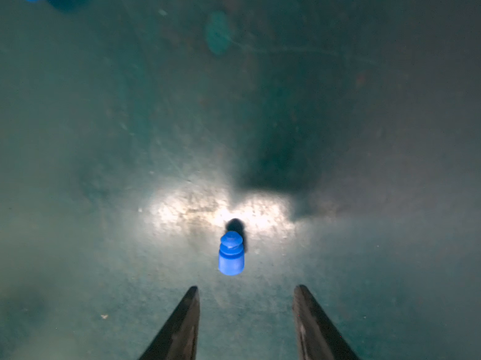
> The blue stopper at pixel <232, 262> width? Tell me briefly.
I'd estimate 1.5 centimetres.
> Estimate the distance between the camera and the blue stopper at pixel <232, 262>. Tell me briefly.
Approximately 12.3 centimetres.
